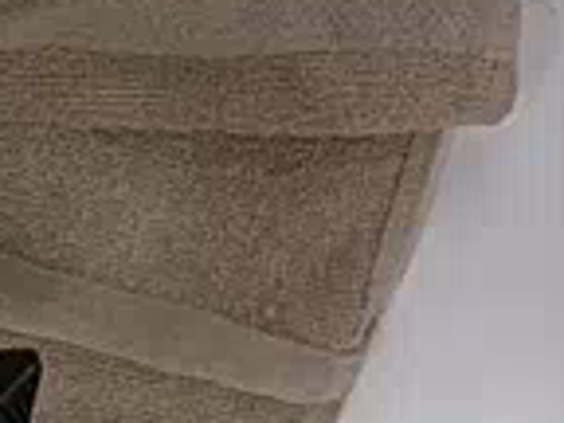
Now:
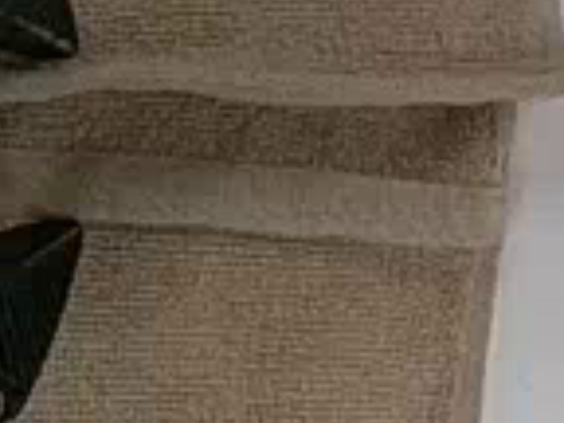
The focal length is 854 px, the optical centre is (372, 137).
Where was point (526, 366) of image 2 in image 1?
out of view
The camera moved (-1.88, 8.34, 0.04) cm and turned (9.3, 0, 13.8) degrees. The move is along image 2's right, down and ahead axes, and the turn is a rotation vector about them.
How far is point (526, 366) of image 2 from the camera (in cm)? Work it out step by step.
In image 1: out of view, so can't triangulate
Estimated depth ≈ 23.7 cm
